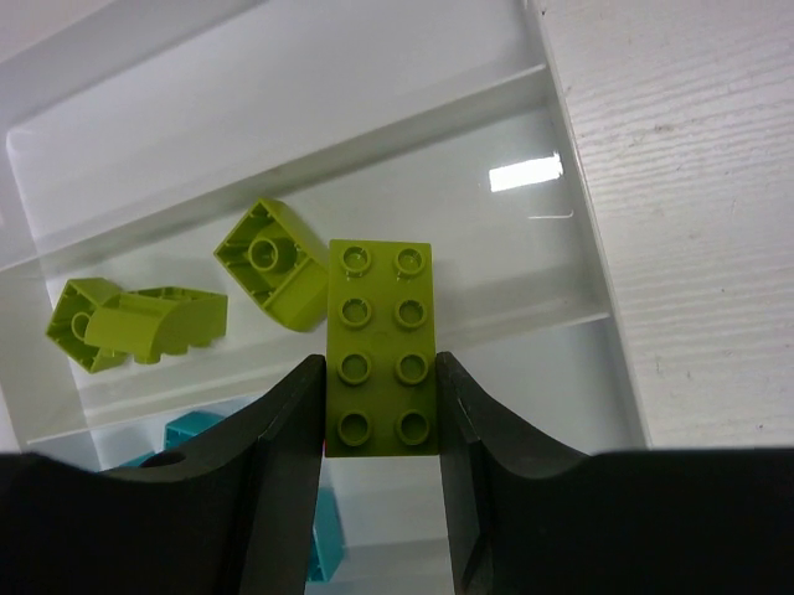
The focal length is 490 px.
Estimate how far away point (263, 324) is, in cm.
22.0
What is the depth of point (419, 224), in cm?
19.7
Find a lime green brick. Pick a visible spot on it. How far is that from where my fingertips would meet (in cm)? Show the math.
Where the fingertips would meet: at (382, 364), depth ≈ 14.9 cm
Lime green brick: at (381, 335), depth ≈ 14.1 cm
Ahead = object depth - fingertip depth = 14.1 - 14.9 = -0.8 cm
Right of the fingertips ≈ 0.0 cm
Down from the fingertips ≈ -0.9 cm
Total distance = √(ahead² + right² + down²) = √((-0.8)² + 0.0² + (-0.9)²) = 1.2 cm
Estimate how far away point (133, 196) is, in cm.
23.2
